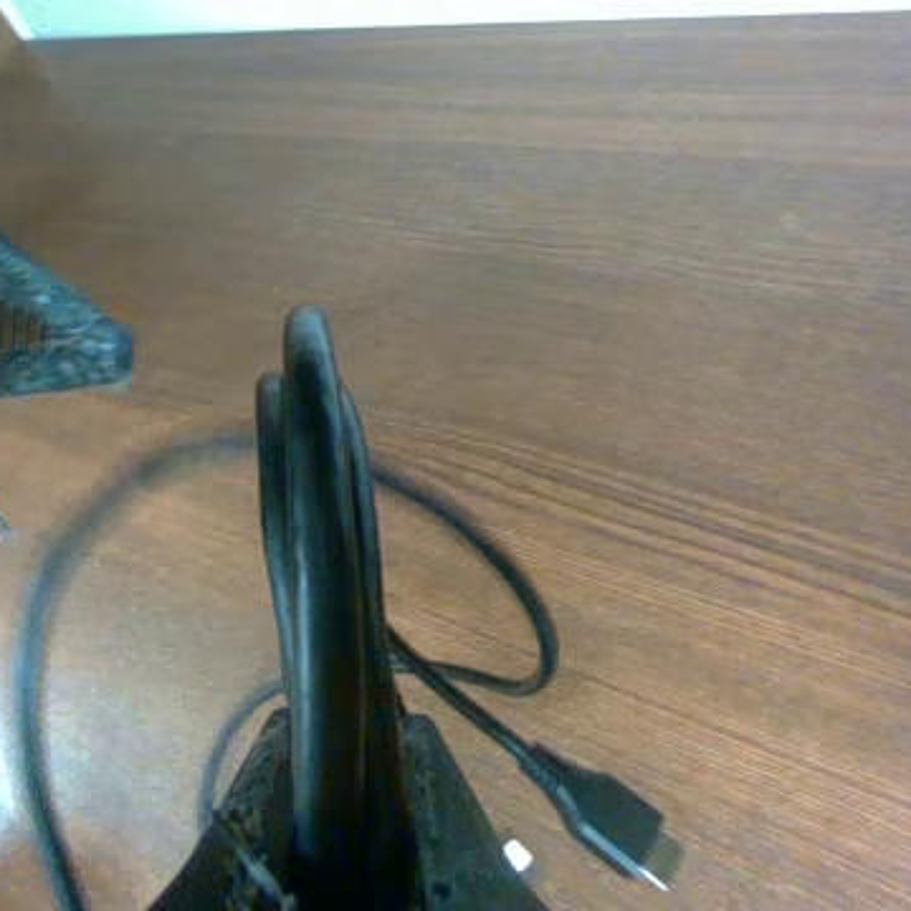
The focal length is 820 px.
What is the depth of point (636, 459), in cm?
42.1
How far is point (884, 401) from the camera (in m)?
0.39
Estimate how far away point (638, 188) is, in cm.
52.3
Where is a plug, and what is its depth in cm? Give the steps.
Location: (613, 821)
Endpoints: (582, 841), (624, 785)
Span in pixels = sqrt((624 - 582)**2 + (841 - 785)**2) = 70 px
Real span ~ 2.9 cm
Depth = focal length * real span / span in pixels = 820 * 2.9 / 70 = 34.0 cm
